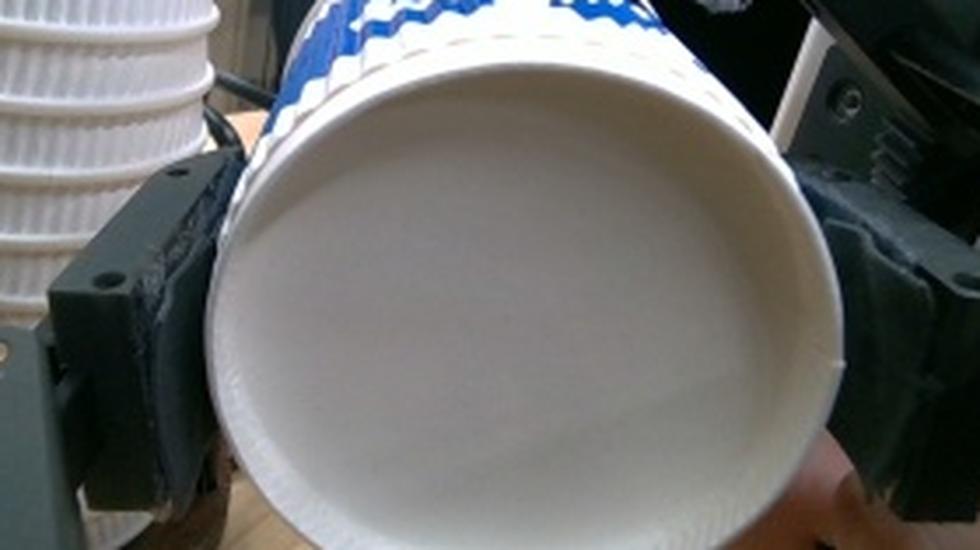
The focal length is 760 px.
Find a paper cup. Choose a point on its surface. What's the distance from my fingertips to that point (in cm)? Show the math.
Where the fingertips would meet: pixel (489, 232), depth ≈ 11.2 cm
Paper cup: pixel (526, 334), depth ≈ 8.2 cm
Forward = object depth − fingertip depth = 8.2 − 11.2 = -3.0 cm
Right of the fingertips ≈ 0.1 cm
Down from the fingertips ≈ 0.9 cm
Straight-line distance = √(forward² + right² + down²) = √((-3.0)² + 0.1² + 0.9²) = 3.1 cm
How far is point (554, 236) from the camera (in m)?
0.079
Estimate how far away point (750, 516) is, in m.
0.080
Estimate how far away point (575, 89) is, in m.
0.072
